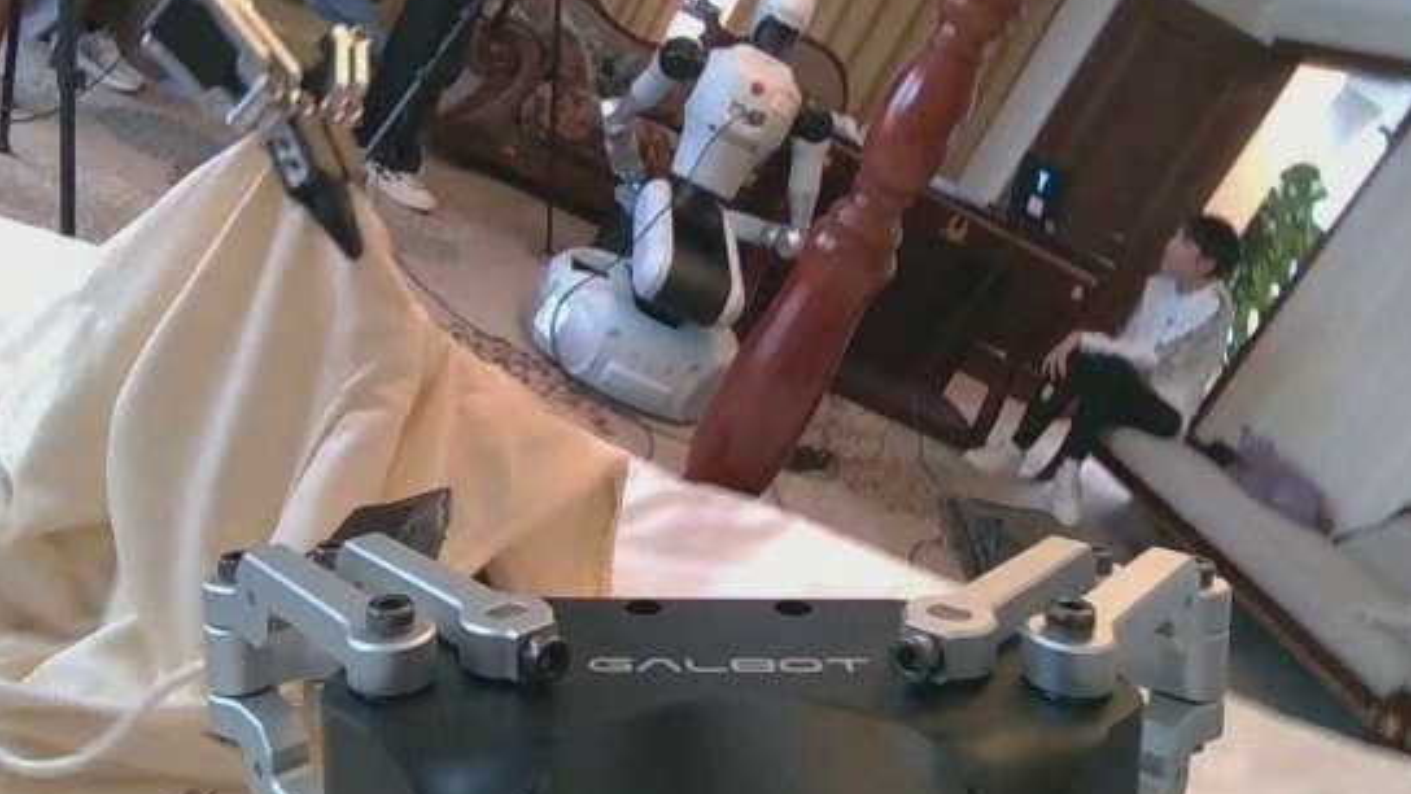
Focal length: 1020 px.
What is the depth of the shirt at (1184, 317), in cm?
374.0
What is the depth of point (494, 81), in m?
3.781
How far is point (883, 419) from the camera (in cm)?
356.5
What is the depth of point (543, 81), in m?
3.801
